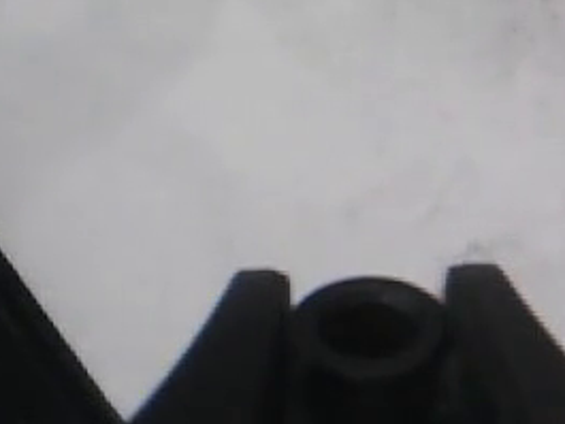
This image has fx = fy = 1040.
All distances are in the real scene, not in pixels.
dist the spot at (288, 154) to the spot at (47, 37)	11.7 cm
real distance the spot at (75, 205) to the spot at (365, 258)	11.6 cm
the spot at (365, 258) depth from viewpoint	33.7 cm
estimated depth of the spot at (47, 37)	40.7 cm
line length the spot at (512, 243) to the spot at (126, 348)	14.0 cm
